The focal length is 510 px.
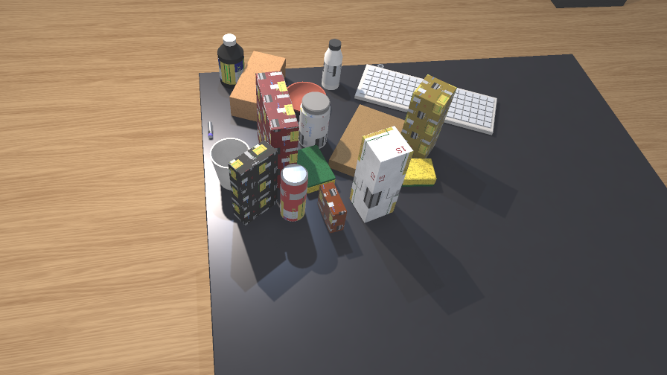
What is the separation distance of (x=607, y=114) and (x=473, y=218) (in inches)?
22.17

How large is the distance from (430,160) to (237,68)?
0.515 meters

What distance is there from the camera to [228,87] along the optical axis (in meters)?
1.275

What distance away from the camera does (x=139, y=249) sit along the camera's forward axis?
69.90 inches

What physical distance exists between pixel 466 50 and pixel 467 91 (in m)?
1.418

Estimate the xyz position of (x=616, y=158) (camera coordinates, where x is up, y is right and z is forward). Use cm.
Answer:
(7.3, 70.6, 126.2)

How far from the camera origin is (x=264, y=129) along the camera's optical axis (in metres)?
1.038

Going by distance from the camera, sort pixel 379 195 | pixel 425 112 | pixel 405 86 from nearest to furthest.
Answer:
pixel 379 195 < pixel 425 112 < pixel 405 86

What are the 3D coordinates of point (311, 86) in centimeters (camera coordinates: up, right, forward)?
(25.5, -5.6, 127.9)

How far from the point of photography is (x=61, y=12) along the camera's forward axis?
8.212 ft

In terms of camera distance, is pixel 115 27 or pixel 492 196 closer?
pixel 492 196

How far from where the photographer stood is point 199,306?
167.4 centimetres

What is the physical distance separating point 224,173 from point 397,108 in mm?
492

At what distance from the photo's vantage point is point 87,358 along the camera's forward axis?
154.2 cm

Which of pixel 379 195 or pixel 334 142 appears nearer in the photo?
pixel 379 195

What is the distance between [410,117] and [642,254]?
1.910 feet

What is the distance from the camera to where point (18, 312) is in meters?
1.604

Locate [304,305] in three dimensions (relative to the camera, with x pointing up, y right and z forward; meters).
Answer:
(-0.222, -0.054, 0.952)

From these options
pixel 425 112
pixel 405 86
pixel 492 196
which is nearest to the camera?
pixel 425 112

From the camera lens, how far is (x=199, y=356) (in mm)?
1577

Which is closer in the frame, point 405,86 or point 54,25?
point 405,86

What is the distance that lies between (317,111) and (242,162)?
0.237 metres

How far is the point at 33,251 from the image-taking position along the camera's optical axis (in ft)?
5.688
